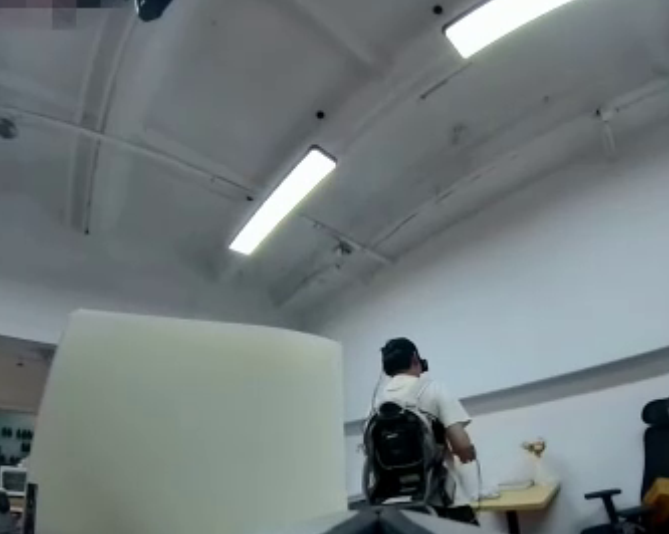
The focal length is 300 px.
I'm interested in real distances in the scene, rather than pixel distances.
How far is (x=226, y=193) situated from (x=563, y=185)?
2882mm

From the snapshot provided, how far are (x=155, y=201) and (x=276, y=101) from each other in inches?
61.91

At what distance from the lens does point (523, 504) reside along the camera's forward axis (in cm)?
108.5

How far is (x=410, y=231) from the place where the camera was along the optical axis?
2.922 meters

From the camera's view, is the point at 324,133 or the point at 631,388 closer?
the point at 631,388

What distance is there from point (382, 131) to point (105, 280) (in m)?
3.093

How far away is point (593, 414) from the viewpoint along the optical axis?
1.359 meters

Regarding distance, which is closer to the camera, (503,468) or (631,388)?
(631,388)

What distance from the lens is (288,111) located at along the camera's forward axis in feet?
7.640

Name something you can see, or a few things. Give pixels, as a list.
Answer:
- board (181, 432)

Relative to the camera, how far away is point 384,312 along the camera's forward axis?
3085mm

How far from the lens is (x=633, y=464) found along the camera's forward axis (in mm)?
1026

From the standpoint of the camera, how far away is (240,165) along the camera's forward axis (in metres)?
2.716

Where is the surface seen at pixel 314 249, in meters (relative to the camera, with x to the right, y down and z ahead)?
(-0.221, -0.190, 3.454)

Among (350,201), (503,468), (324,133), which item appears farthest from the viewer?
(350,201)

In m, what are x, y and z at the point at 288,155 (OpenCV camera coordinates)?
(-0.392, -0.944, 2.647)

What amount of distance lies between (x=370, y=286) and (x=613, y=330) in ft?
7.825

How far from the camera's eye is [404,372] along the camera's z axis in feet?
4.464
